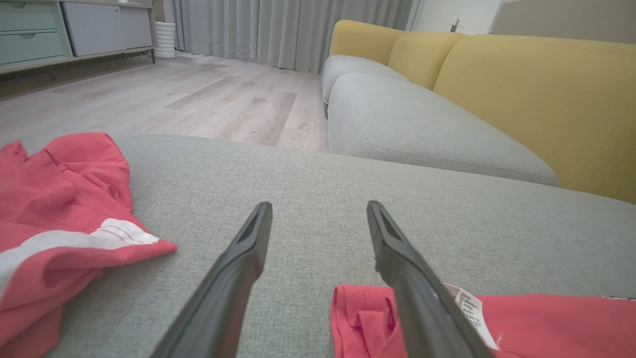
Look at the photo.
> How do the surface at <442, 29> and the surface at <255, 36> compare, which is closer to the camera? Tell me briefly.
I'd say the surface at <442, 29>.
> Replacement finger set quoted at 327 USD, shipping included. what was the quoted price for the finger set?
327 USD
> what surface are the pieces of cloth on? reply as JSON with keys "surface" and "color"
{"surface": "fabric upholstery", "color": "grey"}
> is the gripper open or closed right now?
The gripper is open.
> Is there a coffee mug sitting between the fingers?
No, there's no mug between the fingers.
